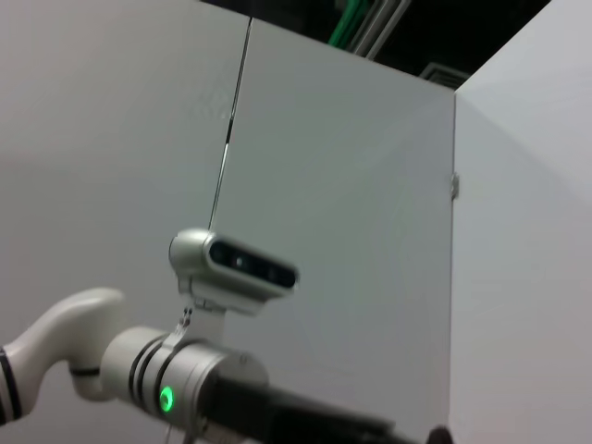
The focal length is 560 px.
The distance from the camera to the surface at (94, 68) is 0.859 metres.
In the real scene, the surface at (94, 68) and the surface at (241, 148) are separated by 0.250 metres, point to point.
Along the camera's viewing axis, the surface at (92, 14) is 0.890 metres out.
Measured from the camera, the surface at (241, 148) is 0.901 metres away.
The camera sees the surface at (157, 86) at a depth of 0.887 metres.
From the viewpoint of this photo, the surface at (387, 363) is 0.849 metres away.
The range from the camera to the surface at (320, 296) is 0.852 metres.
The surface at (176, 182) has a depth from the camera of 0.839 metres.
